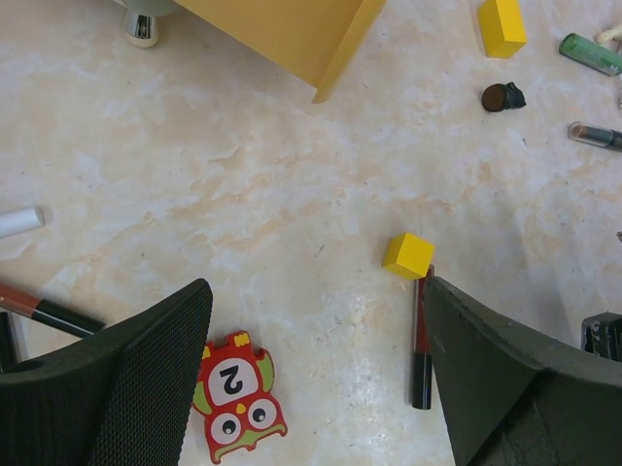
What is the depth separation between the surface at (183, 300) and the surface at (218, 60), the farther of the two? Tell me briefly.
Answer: 7.8 inches, approximately.
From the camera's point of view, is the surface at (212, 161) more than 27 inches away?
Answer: no
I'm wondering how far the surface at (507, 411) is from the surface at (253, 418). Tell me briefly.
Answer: Looks like 8.1 inches.
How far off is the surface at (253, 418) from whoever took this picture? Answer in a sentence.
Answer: It's roughly 10.1 inches from the lens.
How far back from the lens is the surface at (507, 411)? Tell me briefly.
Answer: Estimated at 3.2 inches.
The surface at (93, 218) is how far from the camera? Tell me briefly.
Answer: About 10.8 inches.
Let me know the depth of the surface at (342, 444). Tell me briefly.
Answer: Looks like 11.2 inches.
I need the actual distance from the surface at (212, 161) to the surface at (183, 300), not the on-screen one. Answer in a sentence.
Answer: I'd say 7.8 inches.
